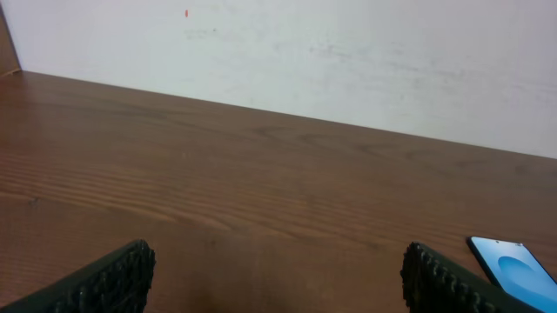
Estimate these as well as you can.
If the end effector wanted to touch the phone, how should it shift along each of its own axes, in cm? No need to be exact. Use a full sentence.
In the tool frame, the phone is offset from the fingertips by 27 cm right, 19 cm down and 16 cm forward.
